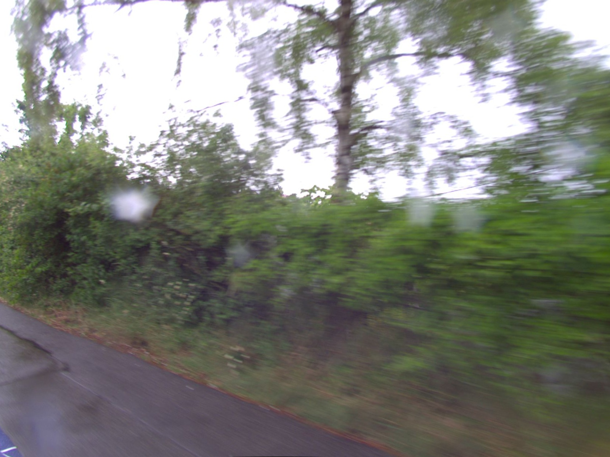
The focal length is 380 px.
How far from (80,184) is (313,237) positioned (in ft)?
15.3

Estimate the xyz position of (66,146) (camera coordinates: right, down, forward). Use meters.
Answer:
(-4.94, -1.67, 7.57)

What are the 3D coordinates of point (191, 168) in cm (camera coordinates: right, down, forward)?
(-185, -94, 609)

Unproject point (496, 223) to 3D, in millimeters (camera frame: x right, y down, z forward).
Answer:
(1220, -30, 2530)

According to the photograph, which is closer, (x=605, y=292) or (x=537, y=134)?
(x=605, y=292)

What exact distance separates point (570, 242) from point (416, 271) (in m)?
0.92

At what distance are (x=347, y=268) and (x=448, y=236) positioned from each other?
3.64ft

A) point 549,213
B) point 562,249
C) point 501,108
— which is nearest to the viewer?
point 562,249

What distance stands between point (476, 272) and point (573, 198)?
78 centimetres

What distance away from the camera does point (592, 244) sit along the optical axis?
2302mm

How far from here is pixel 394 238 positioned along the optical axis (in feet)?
9.99

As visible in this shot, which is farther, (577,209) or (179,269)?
(179,269)

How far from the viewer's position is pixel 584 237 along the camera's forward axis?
224 centimetres

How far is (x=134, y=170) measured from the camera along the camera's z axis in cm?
554

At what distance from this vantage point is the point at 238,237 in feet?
14.4

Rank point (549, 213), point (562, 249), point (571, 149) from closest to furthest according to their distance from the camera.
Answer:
point (562, 249)
point (549, 213)
point (571, 149)

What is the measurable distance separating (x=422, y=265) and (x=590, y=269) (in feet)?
3.11

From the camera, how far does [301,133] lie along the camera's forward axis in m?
3.38

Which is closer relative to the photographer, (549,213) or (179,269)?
(549,213)

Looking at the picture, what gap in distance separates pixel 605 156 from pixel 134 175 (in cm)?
579

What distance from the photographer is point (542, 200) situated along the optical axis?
265 cm

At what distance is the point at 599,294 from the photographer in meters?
2.42

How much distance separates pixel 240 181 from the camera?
4733 mm
